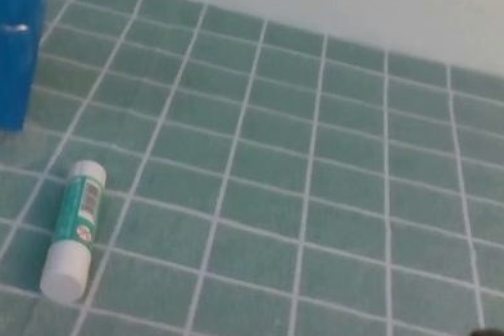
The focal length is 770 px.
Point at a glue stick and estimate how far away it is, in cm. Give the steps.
Position in the image: (66, 272)
Opposite edges: (55, 227), (94, 235)
Apparent span = sqrt((94 - 55)**2 + (235 - 227)**2) = 40 px
Physical span ~ 1.9 cm
Distance = focal length * physical span / apparent span = 770 * 1.9 / 40 = 36.6 cm
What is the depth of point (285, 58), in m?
0.570
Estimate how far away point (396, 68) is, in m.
0.591
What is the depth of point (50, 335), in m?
0.345
